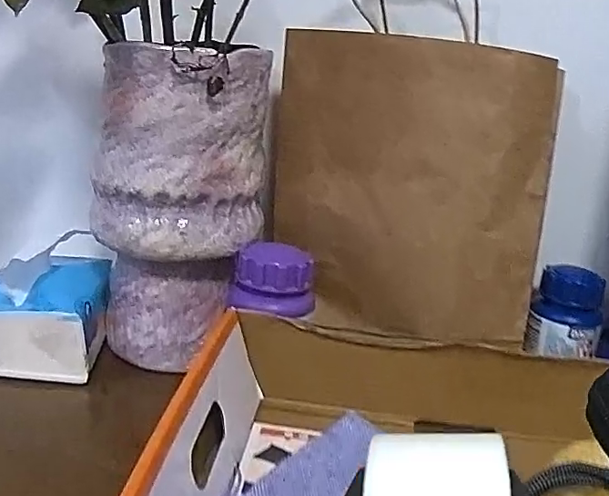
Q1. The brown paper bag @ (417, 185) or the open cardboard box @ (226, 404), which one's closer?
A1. the open cardboard box

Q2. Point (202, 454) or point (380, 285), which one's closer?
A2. point (202, 454)

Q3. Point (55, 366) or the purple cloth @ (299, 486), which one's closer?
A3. the purple cloth @ (299, 486)

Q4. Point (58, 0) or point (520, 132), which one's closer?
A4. point (520, 132)

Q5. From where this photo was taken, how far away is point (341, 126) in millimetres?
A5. approx. 491 mm

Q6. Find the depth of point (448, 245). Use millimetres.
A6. approx. 481 mm

